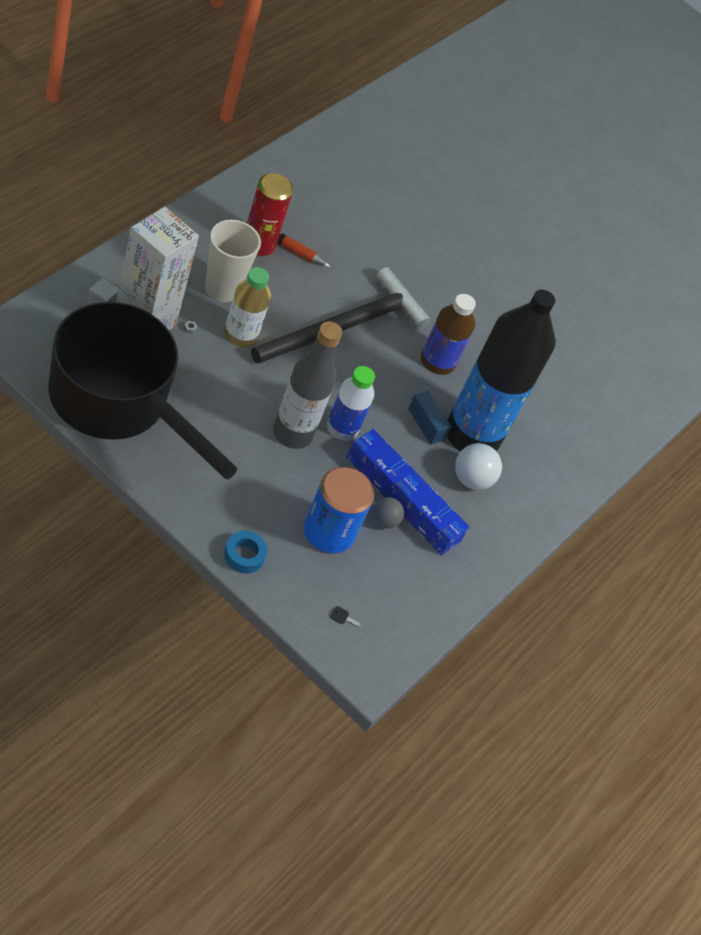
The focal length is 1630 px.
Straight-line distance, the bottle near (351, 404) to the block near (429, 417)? 0.5 ft
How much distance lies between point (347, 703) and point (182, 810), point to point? 2.2 ft
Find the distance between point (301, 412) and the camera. 7.4 ft
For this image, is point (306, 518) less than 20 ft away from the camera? yes
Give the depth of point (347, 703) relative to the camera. 6.9 ft
